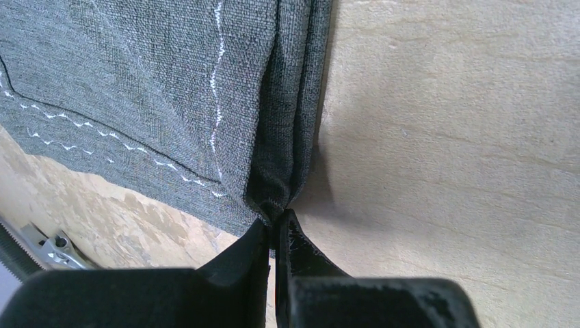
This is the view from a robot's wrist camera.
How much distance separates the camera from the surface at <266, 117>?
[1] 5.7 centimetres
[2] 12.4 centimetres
2
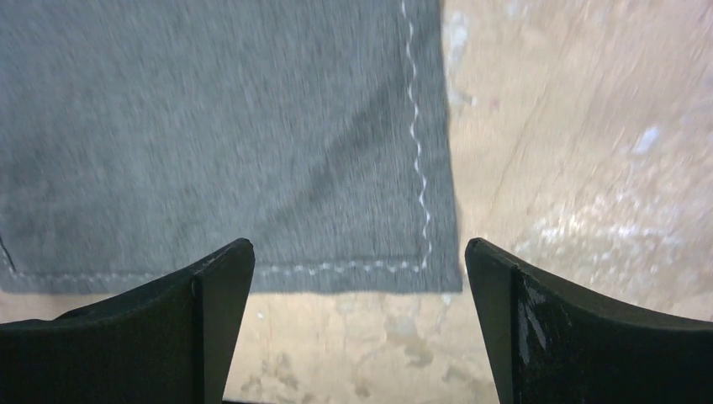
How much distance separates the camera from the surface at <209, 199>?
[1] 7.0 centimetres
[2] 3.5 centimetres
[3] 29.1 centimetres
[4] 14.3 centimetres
3
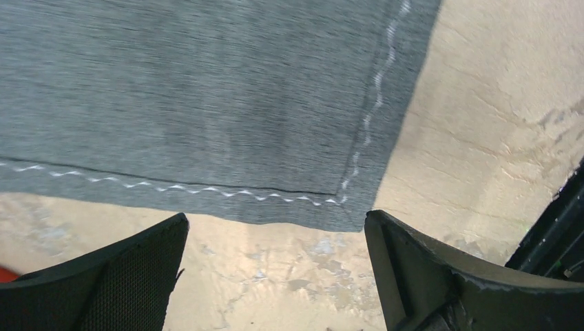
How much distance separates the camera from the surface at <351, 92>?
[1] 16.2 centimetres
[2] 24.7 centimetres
1
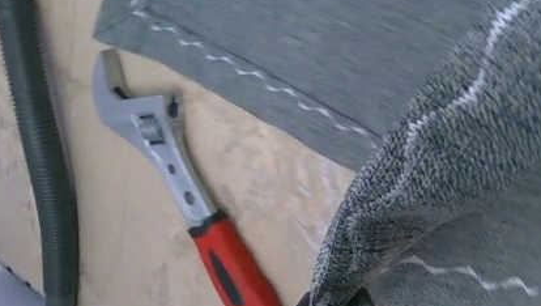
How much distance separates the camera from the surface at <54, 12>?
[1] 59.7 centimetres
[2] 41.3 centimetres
2
